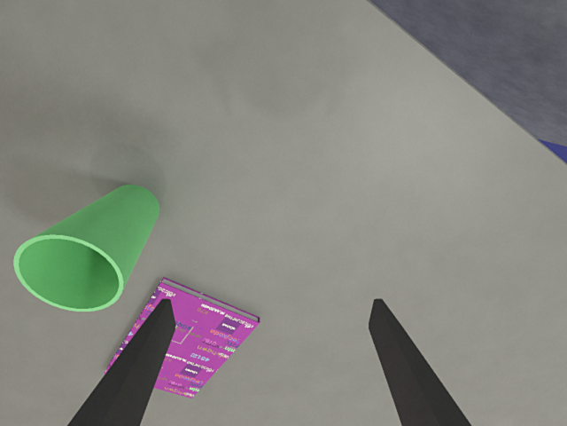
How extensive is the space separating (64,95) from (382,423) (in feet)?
2.434

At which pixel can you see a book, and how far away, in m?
(194, 336), 0.383 m

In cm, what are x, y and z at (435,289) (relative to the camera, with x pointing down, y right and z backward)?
(10.9, 21.7, -38.6)

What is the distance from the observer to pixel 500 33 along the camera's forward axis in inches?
23.78

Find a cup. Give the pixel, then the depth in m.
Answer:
(79, 264), 0.235 m

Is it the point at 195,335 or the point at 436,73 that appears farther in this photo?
the point at 195,335

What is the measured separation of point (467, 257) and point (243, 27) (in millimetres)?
377

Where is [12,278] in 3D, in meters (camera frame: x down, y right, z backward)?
(0.079, -0.328, -0.328)

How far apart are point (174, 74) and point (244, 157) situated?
0.095m

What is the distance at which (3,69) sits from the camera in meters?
0.228

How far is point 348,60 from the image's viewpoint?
242 mm

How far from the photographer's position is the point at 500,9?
0.534 m

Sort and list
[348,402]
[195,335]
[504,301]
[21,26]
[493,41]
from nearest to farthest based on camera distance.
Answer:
1. [21,26]
2. [195,335]
3. [504,301]
4. [348,402]
5. [493,41]

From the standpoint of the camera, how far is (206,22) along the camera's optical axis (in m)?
0.222

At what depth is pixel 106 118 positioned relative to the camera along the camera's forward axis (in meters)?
0.251

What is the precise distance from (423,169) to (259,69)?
0.658ft

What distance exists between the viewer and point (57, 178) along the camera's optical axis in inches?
10.81

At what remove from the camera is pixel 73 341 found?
1.265 ft

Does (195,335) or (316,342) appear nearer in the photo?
(195,335)
